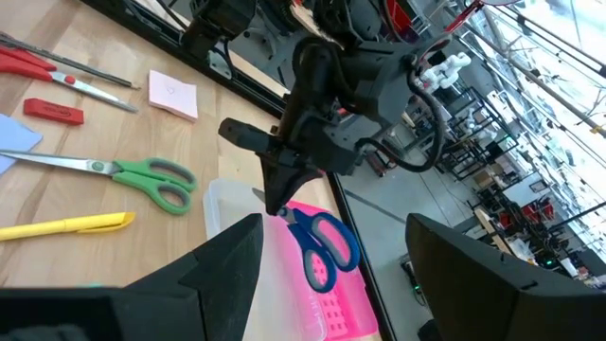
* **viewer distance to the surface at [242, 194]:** 45 cm
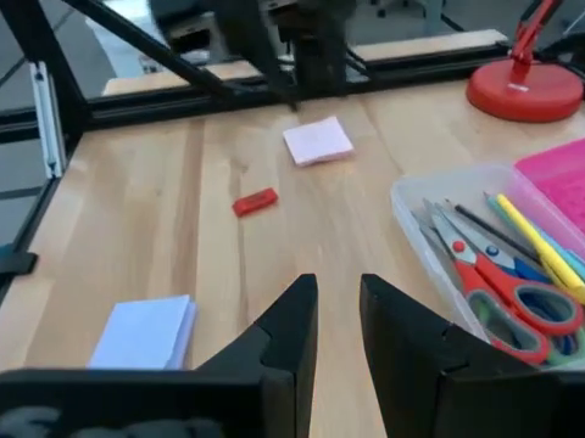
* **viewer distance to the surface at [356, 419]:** 27 cm
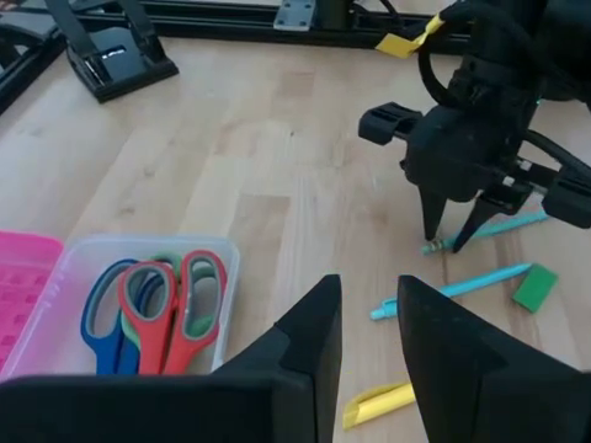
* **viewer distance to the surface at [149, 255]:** 32 cm
